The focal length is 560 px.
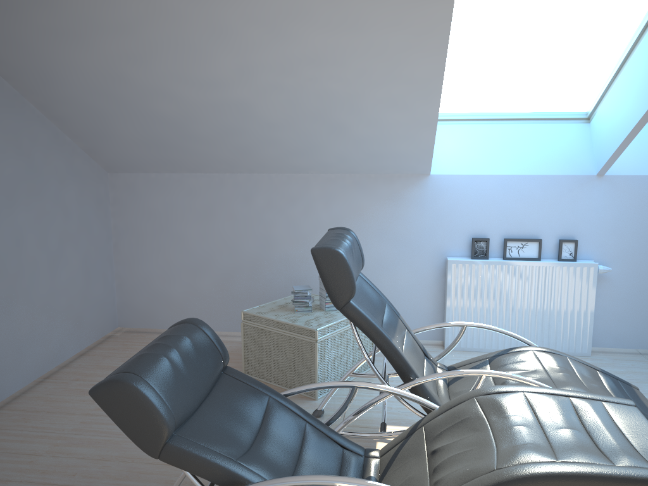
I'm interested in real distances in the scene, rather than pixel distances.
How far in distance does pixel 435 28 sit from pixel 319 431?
7.07ft

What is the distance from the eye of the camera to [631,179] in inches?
178

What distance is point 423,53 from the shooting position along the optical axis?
3230 mm

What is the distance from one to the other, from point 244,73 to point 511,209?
2.50m

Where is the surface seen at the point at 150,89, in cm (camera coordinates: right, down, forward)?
(-116, -103, 376)

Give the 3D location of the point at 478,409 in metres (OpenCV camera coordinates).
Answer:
(0.64, 0.69, 2.32)

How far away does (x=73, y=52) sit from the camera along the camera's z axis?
11.2ft

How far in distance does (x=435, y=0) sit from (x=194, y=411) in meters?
2.26

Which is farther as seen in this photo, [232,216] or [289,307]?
[232,216]

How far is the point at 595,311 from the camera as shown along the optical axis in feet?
15.6

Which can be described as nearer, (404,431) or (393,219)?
(404,431)

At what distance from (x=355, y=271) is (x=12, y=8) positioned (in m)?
2.37

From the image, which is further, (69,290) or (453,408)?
(69,290)

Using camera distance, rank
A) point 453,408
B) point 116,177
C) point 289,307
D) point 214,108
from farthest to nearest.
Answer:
1. point 116,177
2. point 289,307
3. point 214,108
4. point 453,408

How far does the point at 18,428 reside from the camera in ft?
11.5

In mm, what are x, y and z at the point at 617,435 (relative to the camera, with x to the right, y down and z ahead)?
(1076, 703, 2055)

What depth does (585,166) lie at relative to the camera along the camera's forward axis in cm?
460

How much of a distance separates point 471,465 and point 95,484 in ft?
6.60

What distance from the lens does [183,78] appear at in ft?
11.8

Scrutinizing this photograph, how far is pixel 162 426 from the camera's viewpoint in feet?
6.26

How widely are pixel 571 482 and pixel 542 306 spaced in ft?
10.2

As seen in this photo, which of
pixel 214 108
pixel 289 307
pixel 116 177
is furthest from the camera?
pixel 116 177

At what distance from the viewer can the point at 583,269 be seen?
15.0 feet
